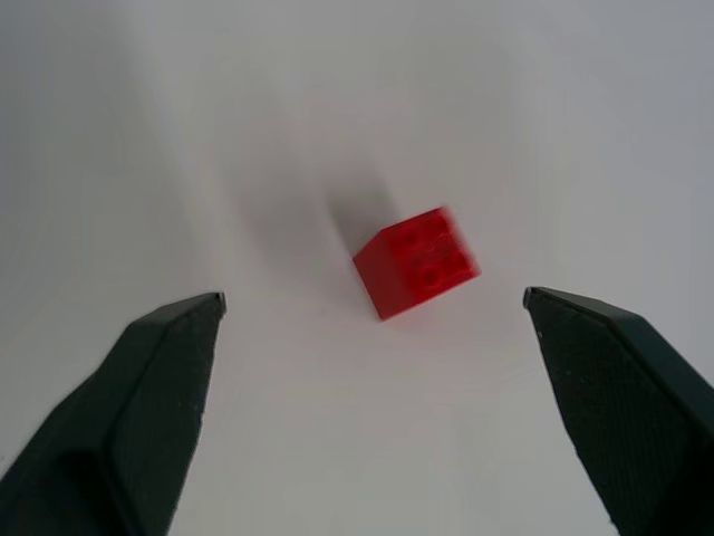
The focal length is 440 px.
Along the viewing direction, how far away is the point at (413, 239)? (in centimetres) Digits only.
15.6
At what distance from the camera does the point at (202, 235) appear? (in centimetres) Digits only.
16.7
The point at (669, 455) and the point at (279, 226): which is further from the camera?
point at (279, 226)
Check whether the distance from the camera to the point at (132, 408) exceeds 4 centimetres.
Yes.
